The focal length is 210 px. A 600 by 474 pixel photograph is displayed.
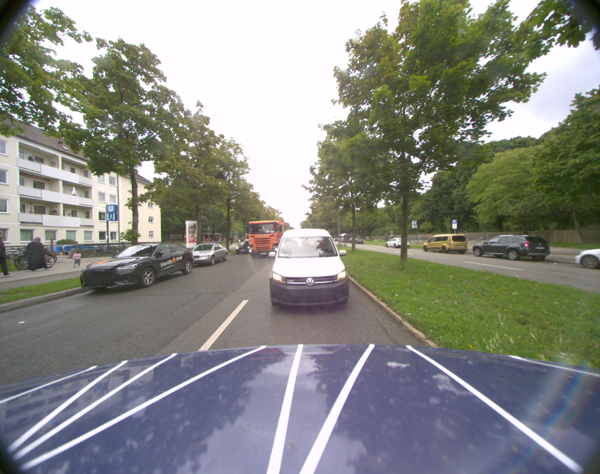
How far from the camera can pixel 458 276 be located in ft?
24.2

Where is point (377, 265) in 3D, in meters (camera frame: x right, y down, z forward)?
(3.63, 1.24, 10.06)

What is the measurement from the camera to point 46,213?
25740 millimetres

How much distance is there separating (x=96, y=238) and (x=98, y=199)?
224 inches

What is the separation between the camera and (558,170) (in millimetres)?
14268

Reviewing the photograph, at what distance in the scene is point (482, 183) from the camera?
31.4 metres

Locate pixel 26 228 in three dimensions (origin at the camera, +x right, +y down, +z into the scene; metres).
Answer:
(-29.57, -1.21, 22.68)

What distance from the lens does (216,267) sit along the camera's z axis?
1281 centimetres

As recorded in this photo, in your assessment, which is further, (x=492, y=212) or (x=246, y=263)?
(x=492, y=212)

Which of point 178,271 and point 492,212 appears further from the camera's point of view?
point 492,212

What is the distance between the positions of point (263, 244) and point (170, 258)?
8.26m

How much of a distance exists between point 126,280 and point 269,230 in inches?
435

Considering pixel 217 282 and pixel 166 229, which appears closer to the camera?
pixel 217 282

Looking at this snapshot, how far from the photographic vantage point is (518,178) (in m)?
26.4

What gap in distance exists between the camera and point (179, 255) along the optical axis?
9.41m

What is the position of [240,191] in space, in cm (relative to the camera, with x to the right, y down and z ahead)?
(-636, -501, 2199)

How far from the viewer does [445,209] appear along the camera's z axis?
51979 millimetres

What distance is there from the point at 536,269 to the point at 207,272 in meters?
16.3

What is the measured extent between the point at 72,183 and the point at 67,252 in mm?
15090

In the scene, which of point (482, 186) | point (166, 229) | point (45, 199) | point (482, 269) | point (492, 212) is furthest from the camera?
point (166, 229)

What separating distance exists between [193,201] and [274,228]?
21.6ft

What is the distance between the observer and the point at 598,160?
1256cm

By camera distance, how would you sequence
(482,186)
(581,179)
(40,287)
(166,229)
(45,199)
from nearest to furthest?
(40,287) → (581,179) → (45,199) → (482,186) → (166,229)
